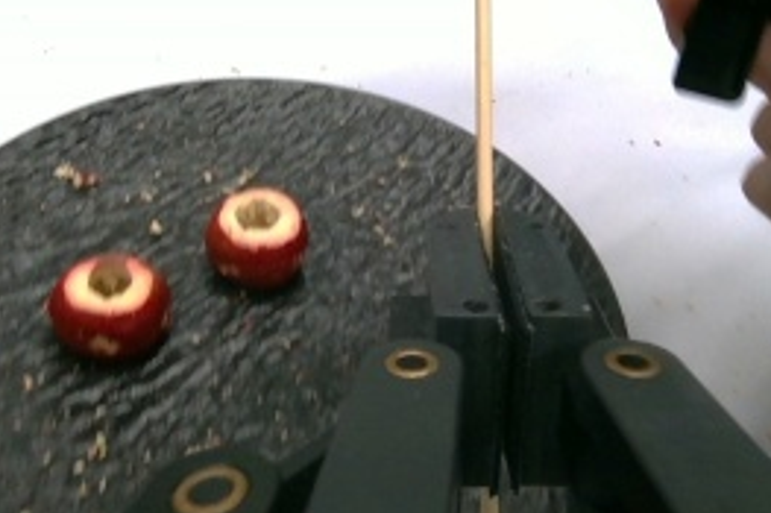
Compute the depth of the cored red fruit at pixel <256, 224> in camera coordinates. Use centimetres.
19.8
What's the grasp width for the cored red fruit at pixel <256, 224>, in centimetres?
2.9
